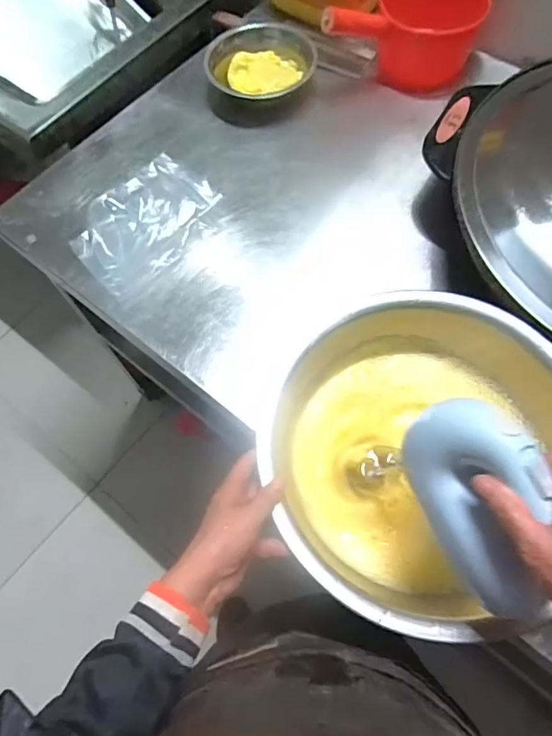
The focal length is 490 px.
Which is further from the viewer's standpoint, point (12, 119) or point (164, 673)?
point (12, 119)

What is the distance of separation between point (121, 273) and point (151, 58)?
0.503 metres

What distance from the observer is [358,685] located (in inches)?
14.22

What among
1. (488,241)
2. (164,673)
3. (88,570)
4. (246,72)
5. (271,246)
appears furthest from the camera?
(88,570)

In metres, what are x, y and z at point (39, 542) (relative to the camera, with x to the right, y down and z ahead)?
(-0.629, 0.465, 1.293)

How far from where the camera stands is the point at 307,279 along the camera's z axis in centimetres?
69.6

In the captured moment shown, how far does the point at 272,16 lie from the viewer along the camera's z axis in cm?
94.0

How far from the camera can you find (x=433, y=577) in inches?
20.16

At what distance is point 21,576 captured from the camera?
1.264m

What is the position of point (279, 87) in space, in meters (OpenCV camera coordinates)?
(0.006, -0.462, 0.801)

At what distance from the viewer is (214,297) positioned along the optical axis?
68.2 centimetres

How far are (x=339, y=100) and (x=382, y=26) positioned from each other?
11.8 cm

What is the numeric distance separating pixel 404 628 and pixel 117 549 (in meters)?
1.108

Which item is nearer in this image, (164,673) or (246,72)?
(164,673)

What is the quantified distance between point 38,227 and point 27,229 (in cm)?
1.6

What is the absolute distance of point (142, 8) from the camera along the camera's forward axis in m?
1.127

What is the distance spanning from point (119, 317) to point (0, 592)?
986mm

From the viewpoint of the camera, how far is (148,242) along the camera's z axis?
704mm

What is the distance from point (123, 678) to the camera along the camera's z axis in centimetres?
34.0

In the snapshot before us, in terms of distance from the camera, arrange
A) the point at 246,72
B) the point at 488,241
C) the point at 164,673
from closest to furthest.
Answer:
the point at 164,673, the point at 488,241, the point at 246,72

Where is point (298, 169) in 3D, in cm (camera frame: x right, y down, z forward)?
(3.6, -31.8, 77.8)

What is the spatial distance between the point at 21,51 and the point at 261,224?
0.883 m

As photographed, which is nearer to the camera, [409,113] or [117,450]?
[409,113]
